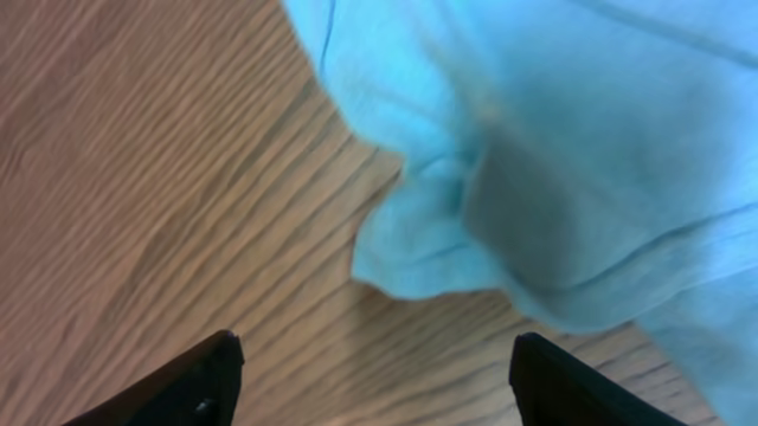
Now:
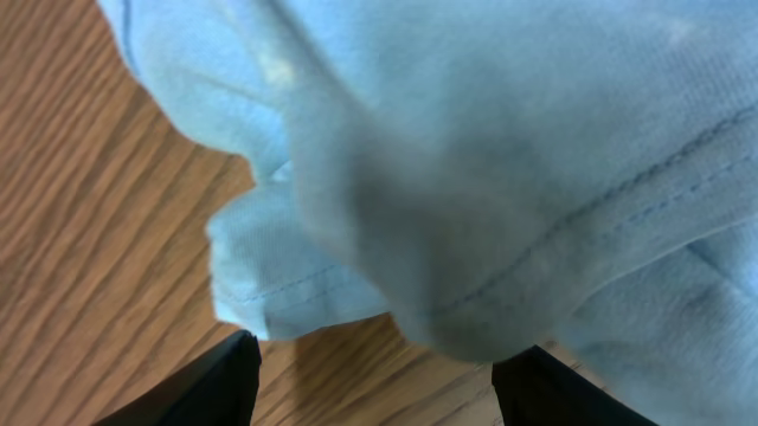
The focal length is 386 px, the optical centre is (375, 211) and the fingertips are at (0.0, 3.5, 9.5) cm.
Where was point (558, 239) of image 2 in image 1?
[660, 248]
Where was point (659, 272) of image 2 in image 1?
[736, 281]
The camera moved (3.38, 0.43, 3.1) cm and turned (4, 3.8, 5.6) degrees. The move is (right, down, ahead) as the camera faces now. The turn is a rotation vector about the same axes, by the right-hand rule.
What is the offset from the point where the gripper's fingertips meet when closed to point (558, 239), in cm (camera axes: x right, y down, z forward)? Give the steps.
Match in image 1: (660, 248)
Lens distortion: small
Corrected for the turn = (660, 248) rotated by (-4, -3.8, -5.6) degrees = (627, 247)
Shift in x = 627 − 558 = 69 px
Pixels from centre = 627 − 375 = 252 px
Depth = (focal length × move right − pixels from centre × move ahead) / shift = (386 × 3.38 − 252 × 3.1) / 69 = (1304.68 − 781.2) / 69 = 523.48 / 69 = 7.6 cm
Right of the camera = (x − centre x) × depth / focal length = (558 − 375) × 7.6 / 386 = 3.6 cm
Down from the camera = (y − centre y) × depth / focal length = (239 − 211) × 7.6 / 386 = 0.6 cm
From the fingertips = (right, down, depth) − fingertips = (3.6, 0.6, 7.6) − (0.0, 3.5, 9.5) = (3.6, -2.9, -1.9) cm
Between the fingers? no
